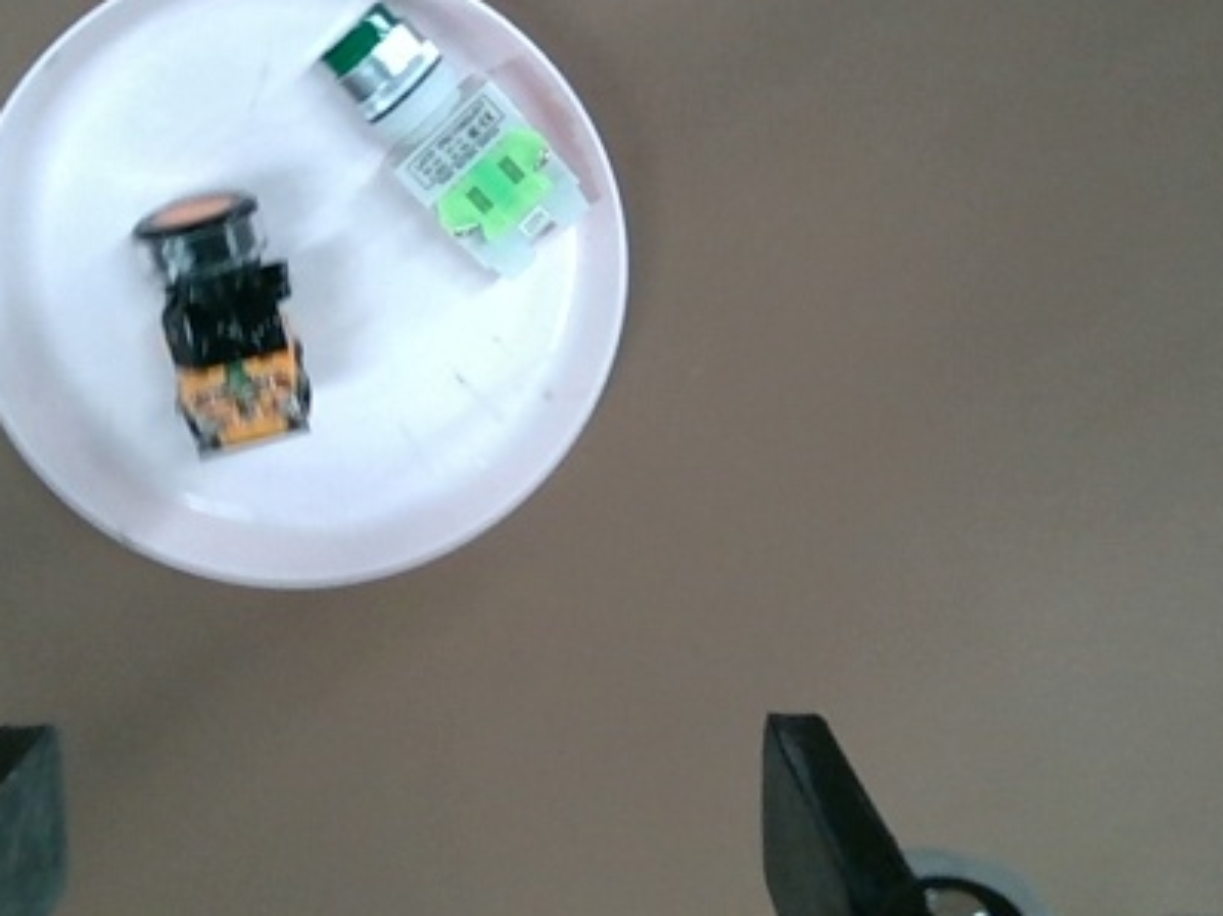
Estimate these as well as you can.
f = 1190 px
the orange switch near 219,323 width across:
3.3 cm
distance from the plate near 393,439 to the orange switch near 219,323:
7.3 cm
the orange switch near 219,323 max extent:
7.0 cm
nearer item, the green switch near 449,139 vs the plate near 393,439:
the green switch
